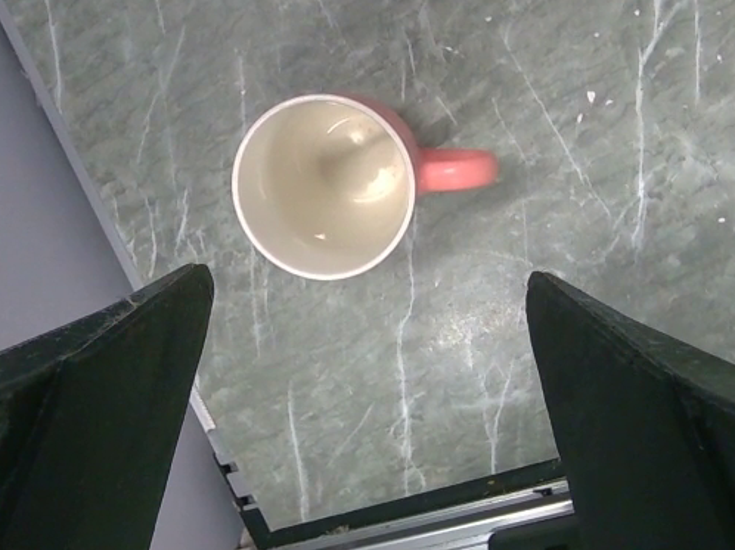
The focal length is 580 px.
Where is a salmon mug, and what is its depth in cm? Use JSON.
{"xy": [332, 170], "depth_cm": 35.5}
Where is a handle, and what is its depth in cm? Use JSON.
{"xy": [447, 170], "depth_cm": 25.3}
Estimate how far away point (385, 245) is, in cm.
25.6
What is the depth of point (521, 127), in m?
0.33
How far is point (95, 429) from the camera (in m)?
0.09
